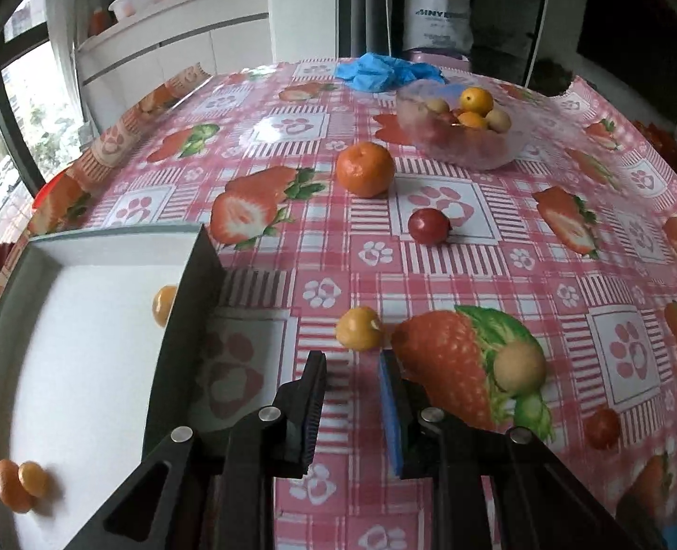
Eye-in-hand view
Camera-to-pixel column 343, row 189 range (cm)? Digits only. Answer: 20.7
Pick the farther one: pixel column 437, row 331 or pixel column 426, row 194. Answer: pixel column 426, row 194
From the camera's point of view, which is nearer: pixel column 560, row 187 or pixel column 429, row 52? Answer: pixel column 560, row 187
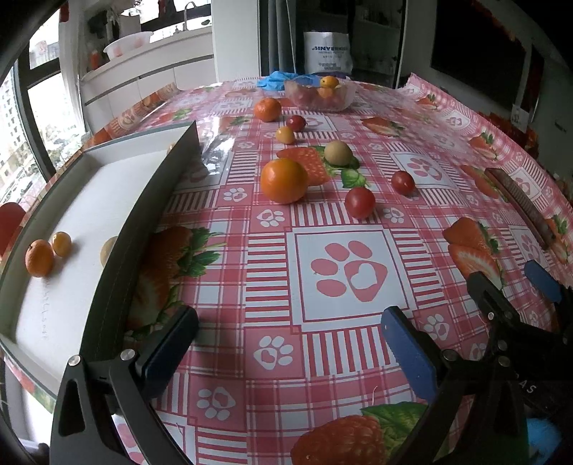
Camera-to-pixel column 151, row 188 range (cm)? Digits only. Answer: 14.2
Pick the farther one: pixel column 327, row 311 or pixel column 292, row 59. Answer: pixel column 292, row 59
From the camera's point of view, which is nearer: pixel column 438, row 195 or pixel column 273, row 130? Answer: pixel column 438, row 195
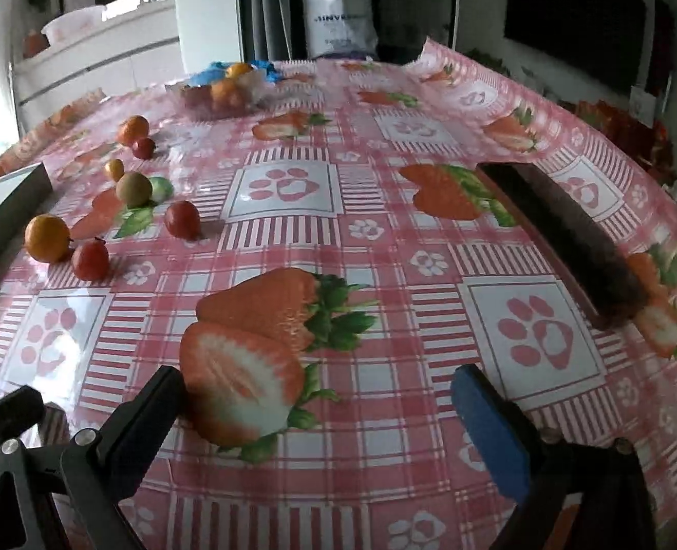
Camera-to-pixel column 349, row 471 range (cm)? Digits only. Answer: 9.2
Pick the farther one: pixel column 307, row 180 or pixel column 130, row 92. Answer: pixel column 130, row 92
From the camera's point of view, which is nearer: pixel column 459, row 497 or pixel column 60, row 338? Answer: pixel column 459, row 497
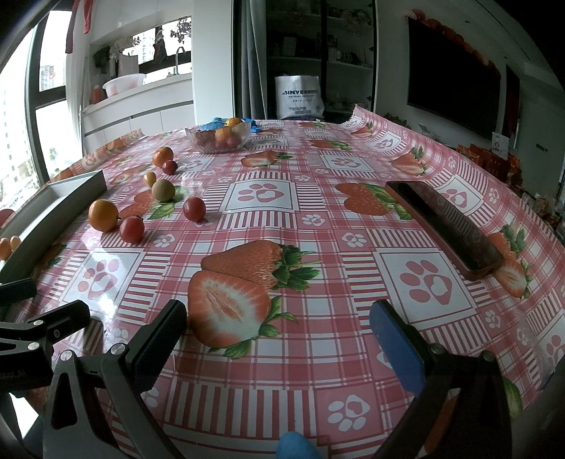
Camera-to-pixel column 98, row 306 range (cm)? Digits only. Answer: 11.2
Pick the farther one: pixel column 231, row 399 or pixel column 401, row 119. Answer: pixel column 401, row 119
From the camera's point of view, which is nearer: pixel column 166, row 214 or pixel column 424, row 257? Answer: pixel column 424, row 257
